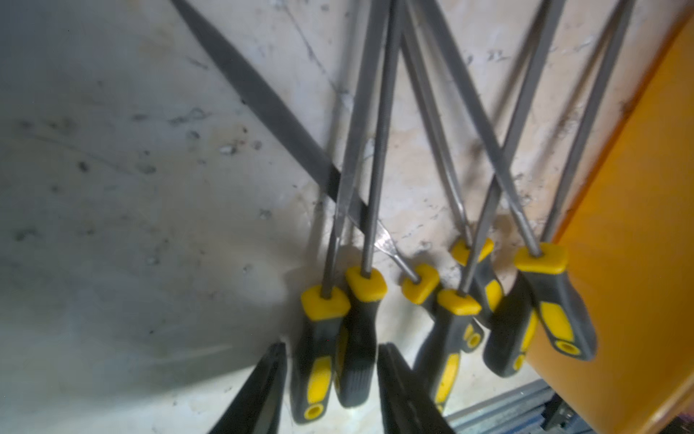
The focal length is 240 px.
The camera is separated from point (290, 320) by 9.5 cm.
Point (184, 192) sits 6.5 cm from the camera.
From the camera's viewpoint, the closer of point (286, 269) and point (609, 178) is point (286, 269).
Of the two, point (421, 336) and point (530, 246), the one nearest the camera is point (530, 246).
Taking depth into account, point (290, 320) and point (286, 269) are 2.3 cm apart.
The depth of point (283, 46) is 6.1 cm.
